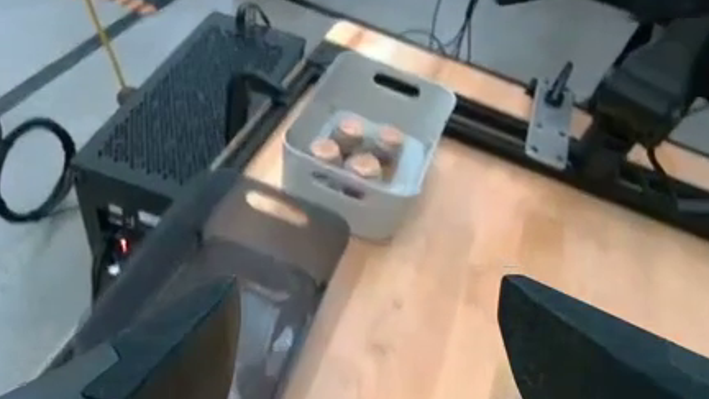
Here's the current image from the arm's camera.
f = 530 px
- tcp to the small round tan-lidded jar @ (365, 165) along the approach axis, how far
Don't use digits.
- forty-one centimetres
